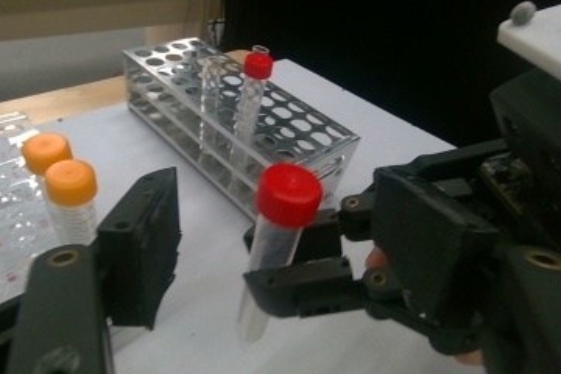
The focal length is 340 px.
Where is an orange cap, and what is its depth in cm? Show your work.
Pixel: (70, 183)
Opposite edges: (46, 188), (94, 178)
Apparent span = √((94 − 46)² + (188 − 178)²) = 49 px
True span ≈ 2.0 cm
Depth = focal length × true span / apparent span = 340 × 2.0 / 49 = 13.9 cm
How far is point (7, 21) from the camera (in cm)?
121.8
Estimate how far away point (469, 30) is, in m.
0.874
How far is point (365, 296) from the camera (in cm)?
11.5
